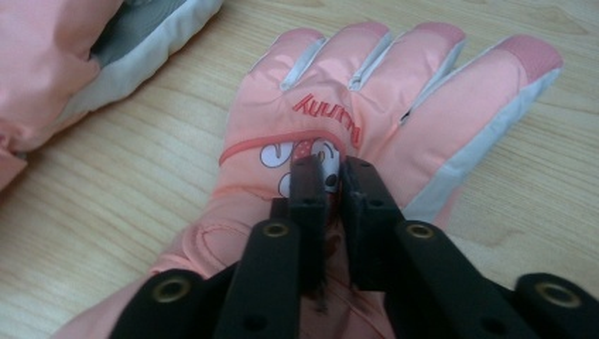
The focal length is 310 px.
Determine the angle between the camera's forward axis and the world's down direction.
26°

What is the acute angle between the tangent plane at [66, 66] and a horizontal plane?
77°

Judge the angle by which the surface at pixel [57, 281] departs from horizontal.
0°

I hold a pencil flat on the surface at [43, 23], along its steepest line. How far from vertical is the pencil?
63°

